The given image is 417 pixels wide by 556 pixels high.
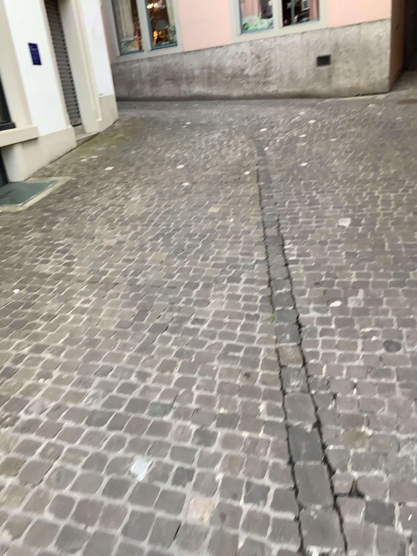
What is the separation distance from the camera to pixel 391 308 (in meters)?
2.51

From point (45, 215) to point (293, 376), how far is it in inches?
128

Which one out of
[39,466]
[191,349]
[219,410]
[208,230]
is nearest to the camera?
[39,466]

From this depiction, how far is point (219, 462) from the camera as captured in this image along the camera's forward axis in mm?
1761

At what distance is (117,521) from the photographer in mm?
1574

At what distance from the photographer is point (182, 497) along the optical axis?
5.38 feet

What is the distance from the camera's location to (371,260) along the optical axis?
3.01 metres

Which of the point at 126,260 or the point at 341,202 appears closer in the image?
the point at 126,260

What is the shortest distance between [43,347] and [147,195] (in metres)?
2.55

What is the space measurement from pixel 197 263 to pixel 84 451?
1.68 meters

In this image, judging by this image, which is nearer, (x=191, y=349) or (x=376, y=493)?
(x=376, y=493)

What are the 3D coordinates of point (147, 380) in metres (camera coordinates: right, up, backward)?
(-0.29, -0.52, -2.22)

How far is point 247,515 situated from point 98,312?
1.58m

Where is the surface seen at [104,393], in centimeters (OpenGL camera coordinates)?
(-48, -56, -216)

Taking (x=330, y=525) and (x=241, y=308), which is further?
(x=241, y=308)

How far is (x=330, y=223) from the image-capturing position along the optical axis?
3641 millimetres

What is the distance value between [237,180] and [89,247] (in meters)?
1.93

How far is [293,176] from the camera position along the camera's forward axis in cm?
482

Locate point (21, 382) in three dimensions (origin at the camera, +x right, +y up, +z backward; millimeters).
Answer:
(-908, -539, -2271)

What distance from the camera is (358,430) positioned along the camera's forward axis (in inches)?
71.9

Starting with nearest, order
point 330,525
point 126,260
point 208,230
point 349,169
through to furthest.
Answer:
point 330,525
point 126,260
point 208,230
point 349,169

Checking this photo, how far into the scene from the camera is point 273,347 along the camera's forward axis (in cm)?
237

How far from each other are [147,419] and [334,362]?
0.91 metres
